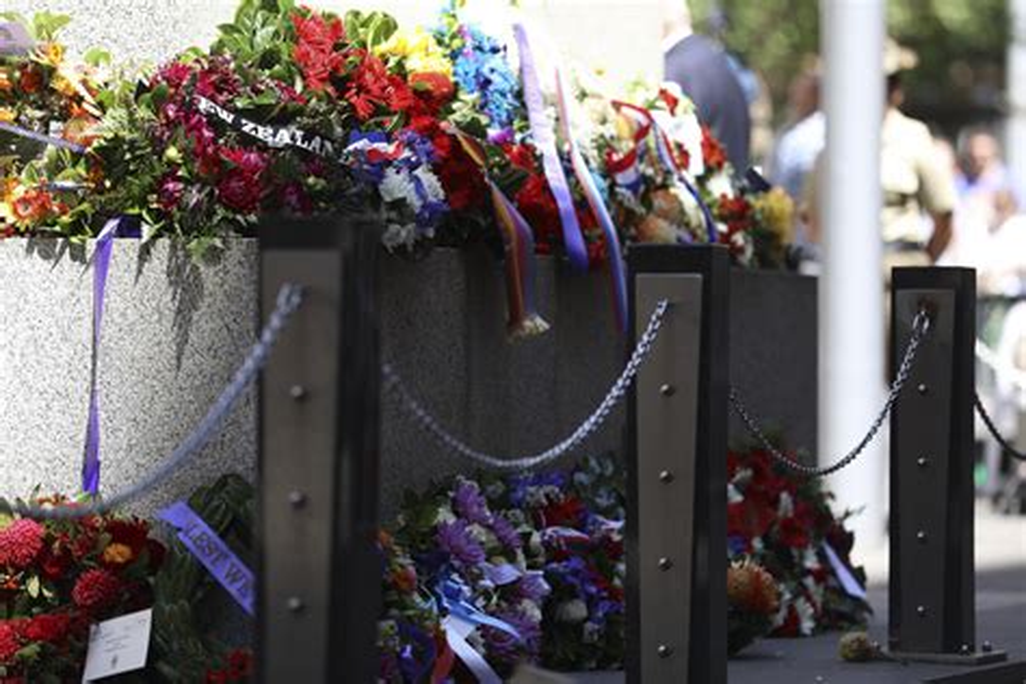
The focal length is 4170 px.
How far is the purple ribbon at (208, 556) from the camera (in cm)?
1050.3
